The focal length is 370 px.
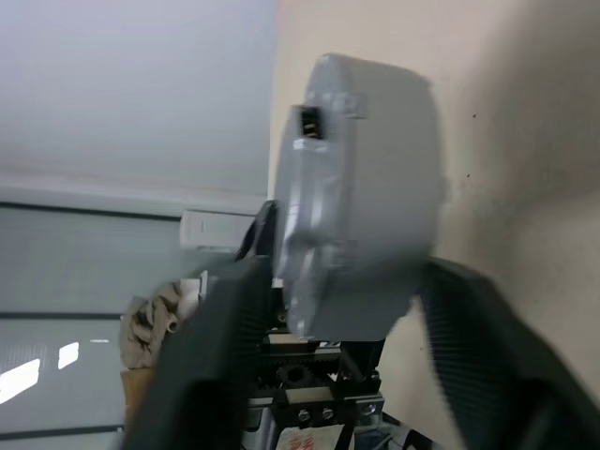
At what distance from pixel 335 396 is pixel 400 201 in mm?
97

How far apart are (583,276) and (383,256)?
105mm

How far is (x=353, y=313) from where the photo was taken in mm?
91

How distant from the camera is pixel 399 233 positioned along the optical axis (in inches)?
3.36

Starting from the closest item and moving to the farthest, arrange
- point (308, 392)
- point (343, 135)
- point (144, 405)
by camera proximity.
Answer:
point (144, 405) < point (343, 135) < point (308, 392)

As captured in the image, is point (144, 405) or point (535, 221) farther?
point (535, 221)

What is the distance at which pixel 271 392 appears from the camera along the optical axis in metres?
0.146

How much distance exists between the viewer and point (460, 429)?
77 mm

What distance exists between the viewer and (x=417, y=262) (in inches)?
3.48

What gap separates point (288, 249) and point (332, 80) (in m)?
0.045

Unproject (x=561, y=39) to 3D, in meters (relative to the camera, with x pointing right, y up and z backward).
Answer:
(0.112, 0.078, -0.154)

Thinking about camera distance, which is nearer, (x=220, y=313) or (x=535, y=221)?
(x=220, y=313)

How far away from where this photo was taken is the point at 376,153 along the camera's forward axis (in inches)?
3.31

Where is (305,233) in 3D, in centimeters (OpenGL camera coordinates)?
(0.2, -0.2, -9.0)

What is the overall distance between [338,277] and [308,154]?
0.030 m

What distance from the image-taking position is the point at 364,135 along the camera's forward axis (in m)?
0.085

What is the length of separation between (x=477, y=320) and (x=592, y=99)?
122mm

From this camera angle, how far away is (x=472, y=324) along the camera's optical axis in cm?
7.3

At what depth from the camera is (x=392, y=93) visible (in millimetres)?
92

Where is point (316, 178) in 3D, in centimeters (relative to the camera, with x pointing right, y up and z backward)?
(0.5, 1.1, -8.8)

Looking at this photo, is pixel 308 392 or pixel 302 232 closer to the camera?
pixel 302 232

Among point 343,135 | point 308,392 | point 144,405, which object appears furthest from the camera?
point 308,392

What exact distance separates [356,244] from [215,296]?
0.107ft
